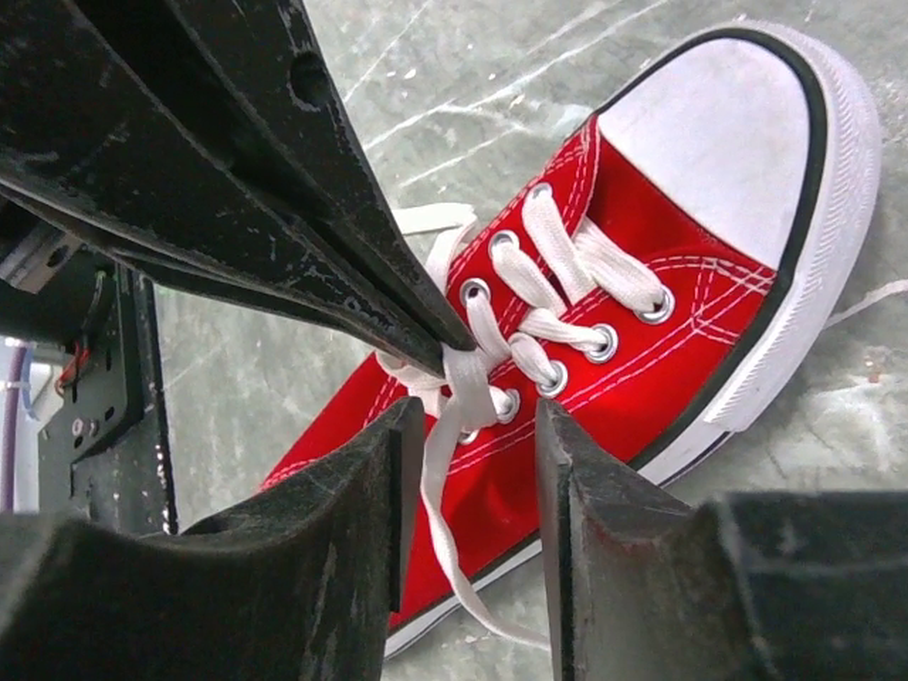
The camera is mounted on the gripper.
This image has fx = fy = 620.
- the shoe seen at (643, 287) L/R of the jaws: right
